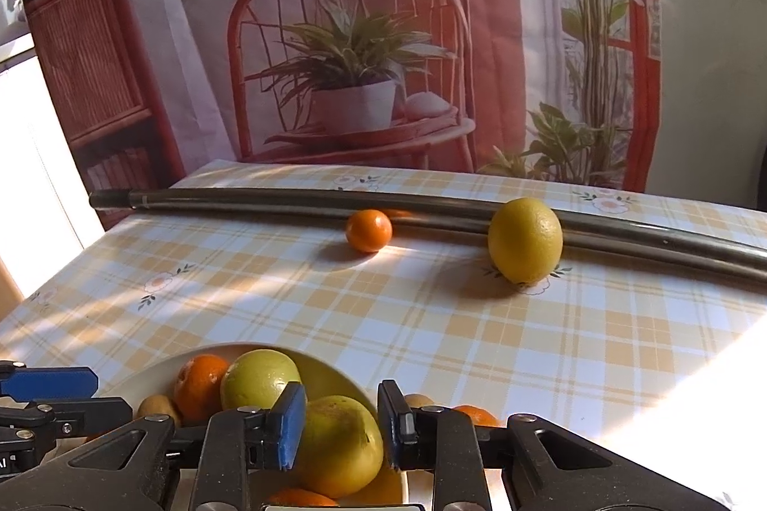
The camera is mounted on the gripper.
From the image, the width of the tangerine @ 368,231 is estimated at 4cm.
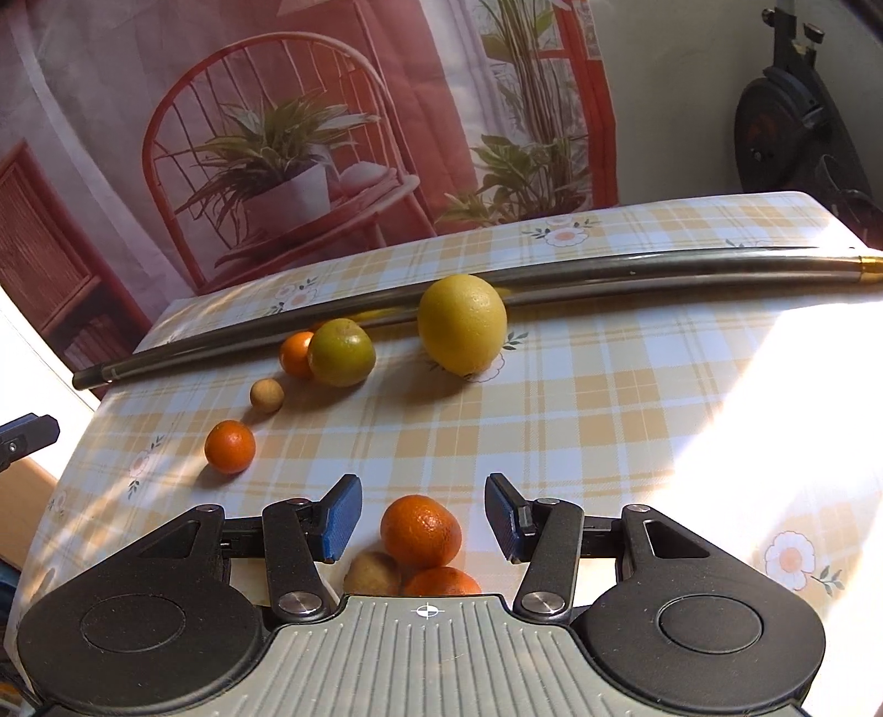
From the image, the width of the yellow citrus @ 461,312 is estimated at 5cm.
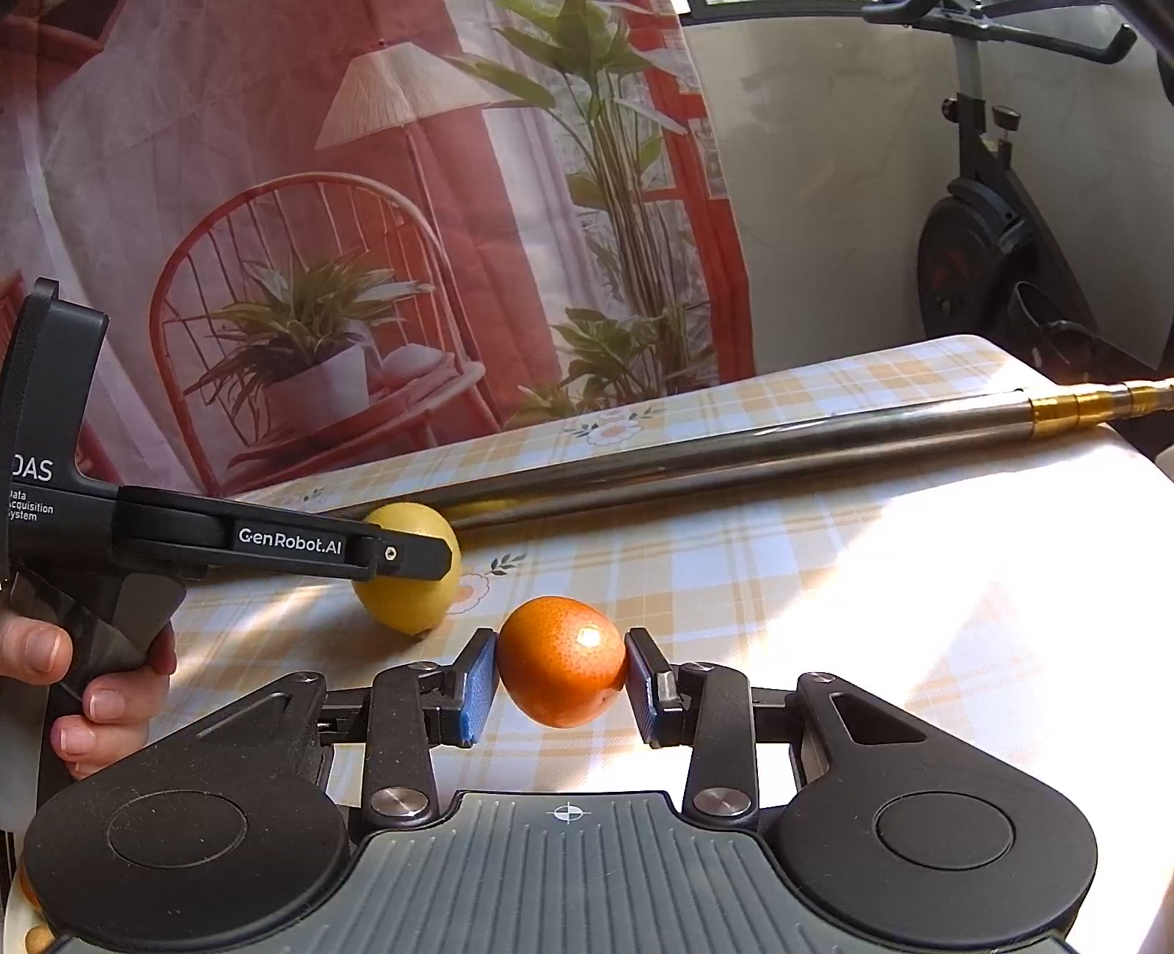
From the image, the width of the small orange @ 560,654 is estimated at 3cm.
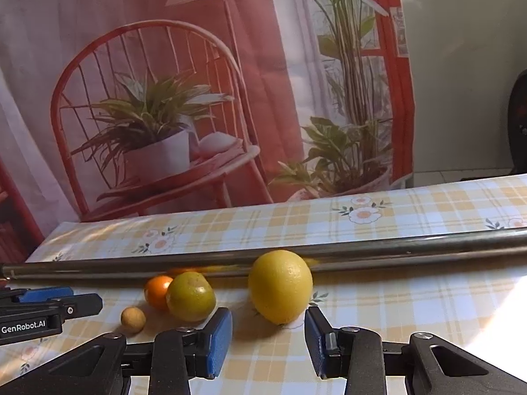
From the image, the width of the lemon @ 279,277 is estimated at 5cm.
